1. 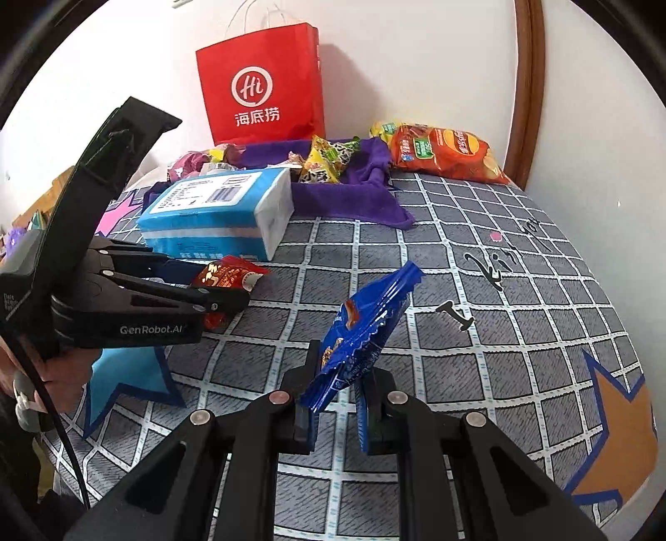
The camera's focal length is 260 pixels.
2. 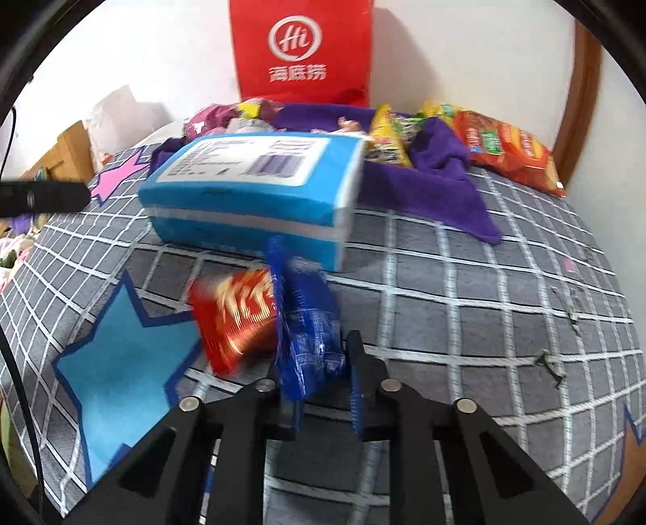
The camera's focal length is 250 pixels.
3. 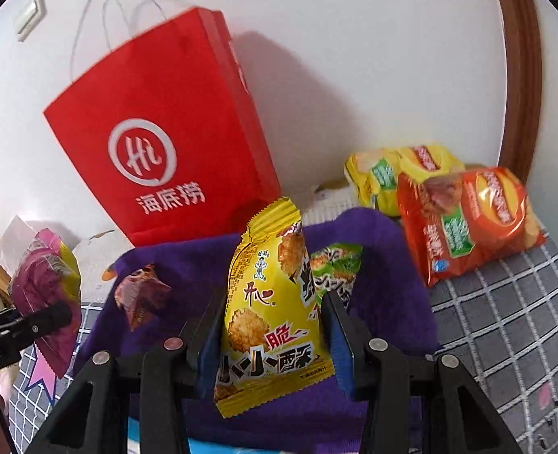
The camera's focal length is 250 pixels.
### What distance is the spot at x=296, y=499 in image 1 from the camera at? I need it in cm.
9.3 cm.

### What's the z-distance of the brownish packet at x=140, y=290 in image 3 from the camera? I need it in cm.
21.9 cm.

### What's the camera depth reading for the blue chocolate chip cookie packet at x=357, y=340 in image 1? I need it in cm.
8.2 cm.

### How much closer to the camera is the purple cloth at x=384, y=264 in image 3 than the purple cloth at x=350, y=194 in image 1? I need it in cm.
4.8 cm.

